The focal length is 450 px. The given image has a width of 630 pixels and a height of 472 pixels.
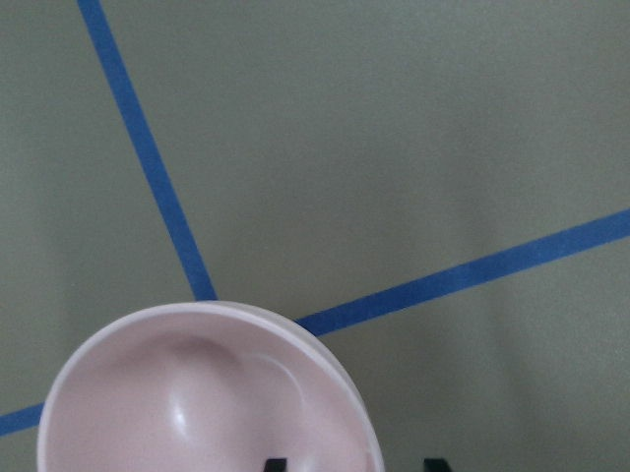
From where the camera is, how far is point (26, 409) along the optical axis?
231mm

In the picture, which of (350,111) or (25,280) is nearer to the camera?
(350,111)

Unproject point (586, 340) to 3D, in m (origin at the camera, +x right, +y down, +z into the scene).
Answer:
(0.111, 0.043, 0.185)

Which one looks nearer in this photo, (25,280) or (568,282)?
(568,282)

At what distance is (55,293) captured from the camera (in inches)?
8.78

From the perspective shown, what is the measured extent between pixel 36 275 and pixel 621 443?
0.275m

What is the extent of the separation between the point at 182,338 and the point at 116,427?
43mm

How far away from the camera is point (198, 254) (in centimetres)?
20.9

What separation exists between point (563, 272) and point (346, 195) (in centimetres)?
9.4

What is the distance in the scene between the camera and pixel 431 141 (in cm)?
18.8

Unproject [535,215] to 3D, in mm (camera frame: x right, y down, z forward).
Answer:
(89, -8, 184)

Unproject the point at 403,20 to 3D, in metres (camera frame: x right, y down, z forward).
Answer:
(0.036, -0.088, 0.186)

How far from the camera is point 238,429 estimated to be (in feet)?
0.650

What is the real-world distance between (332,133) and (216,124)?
5.2cm

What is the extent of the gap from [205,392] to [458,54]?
0.178m

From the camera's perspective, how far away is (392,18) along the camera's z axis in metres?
0.187

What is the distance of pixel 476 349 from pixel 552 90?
0.360 ft

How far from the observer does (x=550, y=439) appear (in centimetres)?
19.1

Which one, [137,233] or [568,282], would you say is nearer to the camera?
[568,282]

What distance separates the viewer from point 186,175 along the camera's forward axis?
207mm

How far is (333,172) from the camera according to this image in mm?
196
